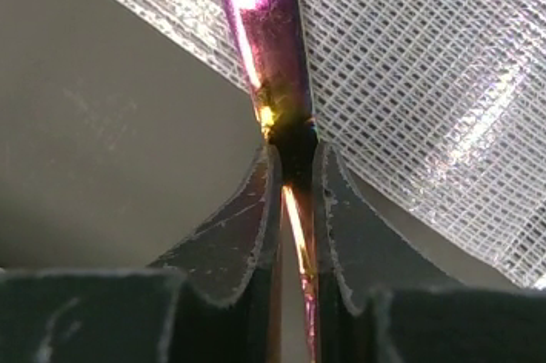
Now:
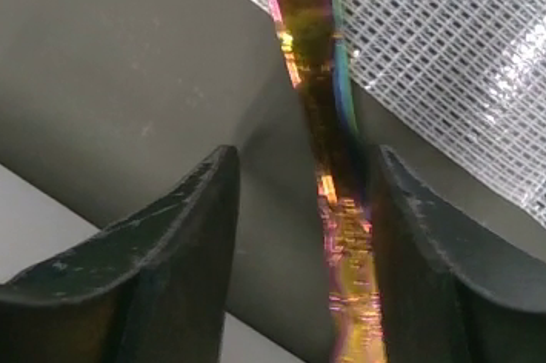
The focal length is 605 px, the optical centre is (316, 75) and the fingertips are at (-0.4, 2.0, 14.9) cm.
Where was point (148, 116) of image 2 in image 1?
[126, 194]
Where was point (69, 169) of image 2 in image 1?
[45, 251]
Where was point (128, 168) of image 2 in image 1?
[107, 246]
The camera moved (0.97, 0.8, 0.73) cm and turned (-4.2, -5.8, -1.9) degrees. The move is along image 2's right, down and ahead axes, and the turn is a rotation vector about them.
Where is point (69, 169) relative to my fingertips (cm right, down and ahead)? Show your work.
In image 1: (45, 251)
Lens distortion: small
Without the rotation = (45, 251) rotated by (4.2, 5.8, 1.9) degrees = (115, 190)
Parallax in x = 115 - 69 = 46 px
Pixels from centre = 115 - 316 = -201 px
Depth = (focal length · move right - pixels from centre · move ahead) / parallax = (605 · 0.97 - (-201) · 0.73) / 46 = (586.85 - (-146.73)) / 46 = 733.58 / 46 = 15.9 cm
Right of the camera = (x - centre x) · depth / focal length = (69 - 316) · 15.9 / 605 = -6.5 cm
Down from the camera = (y - centre y) · depth / focal length = (169 - 75) · 15.9 / 605 = 2.5 cm
From the fingertips = (right, down, depth) - fingertips = (-6.5, 2.5, 15.9) - (-0.4, 2.0, 14.9) = (-6.1, 0.5, 1.0) cm
Between the fingers? no
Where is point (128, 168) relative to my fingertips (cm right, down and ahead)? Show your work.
In image 1: (107, 246)
Lens distortion: small
Without the rotation = (107, 246) rotated by (4.2, 5.8, 1.9) degrees = (172, 189)
Parallax in x = 172 - 128 = 44 px
Pixels from centre = 172 - 316 = -144 px
Depth = (focal length · move right - pixels from centre · move ahead) / parallax = (605 · 0.97 - (-144) · 0.73) / 44 = (586.85 - (-105.12)) / 44 = 691.97 / 44 = 15.7 cm
Right of the camera = (x - centre x) · depth / focal length = (128 - 316) · 15.7 / 605 = -4.9 cm
Down from the camera = (y - centre y) · depth / focal length = (168 - 75) · 15.7 / 605 = 2.4 cm
From the fingertips = (right, down, depth) - fingertips = (-4.9, 2.4, 15.7) - (-0.4, 2.0, 14.9) = (-4.5, 0.4, 0.8) cm
Between the fingers? maybe
